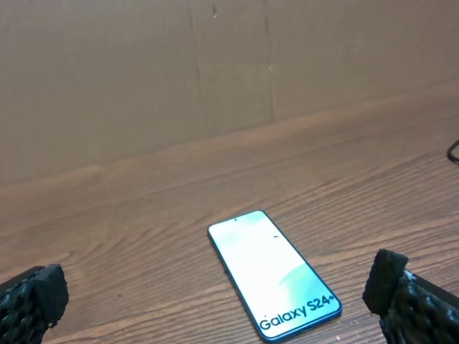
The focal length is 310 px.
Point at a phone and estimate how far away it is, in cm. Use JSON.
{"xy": [291, 301], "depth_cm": 26.9}
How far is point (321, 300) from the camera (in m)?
0.265
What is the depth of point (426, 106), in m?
0.614
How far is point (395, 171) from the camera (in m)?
0.432
